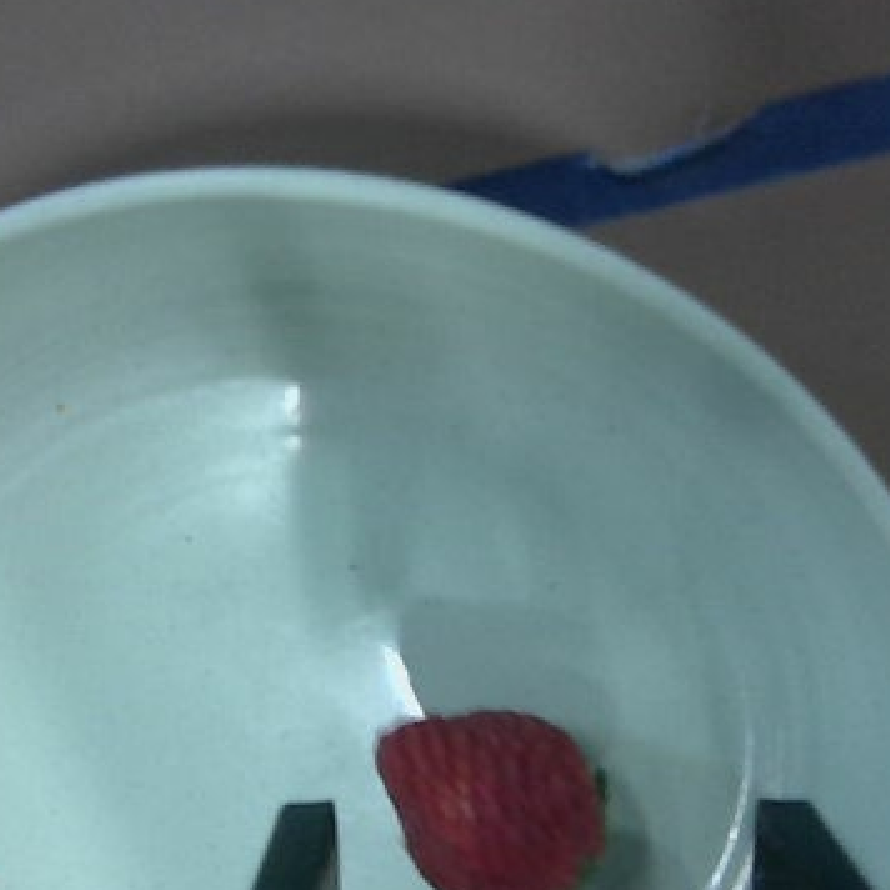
If this image were split down the middle into two tiles, which tile would lack the part of the plate at <176, 483>, left or right? Return JSON.

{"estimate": "right"}

Suppose you stand behind the camera facing the same way. Which shoulder, right or left, is the plate at <176, 483> farther from? Return JSON.

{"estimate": "right"}

